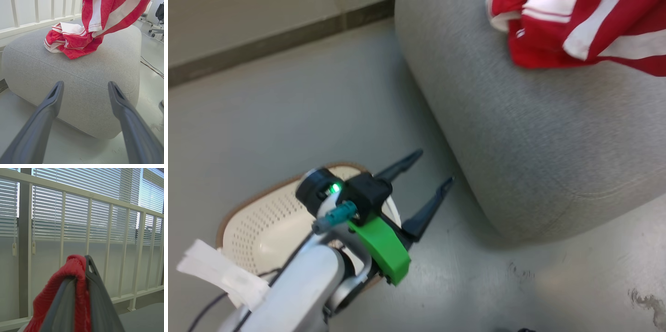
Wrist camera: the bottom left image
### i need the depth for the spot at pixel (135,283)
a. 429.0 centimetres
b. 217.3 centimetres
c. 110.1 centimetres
c.

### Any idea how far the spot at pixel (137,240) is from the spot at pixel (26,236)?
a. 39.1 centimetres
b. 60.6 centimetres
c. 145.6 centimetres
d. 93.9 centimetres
d.

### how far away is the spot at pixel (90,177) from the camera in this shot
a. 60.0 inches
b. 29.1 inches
b.

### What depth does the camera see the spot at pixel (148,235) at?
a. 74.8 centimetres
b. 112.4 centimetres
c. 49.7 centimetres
b.

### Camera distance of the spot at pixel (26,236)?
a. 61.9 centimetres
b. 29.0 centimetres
a.

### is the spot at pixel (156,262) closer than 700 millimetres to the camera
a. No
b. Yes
a.

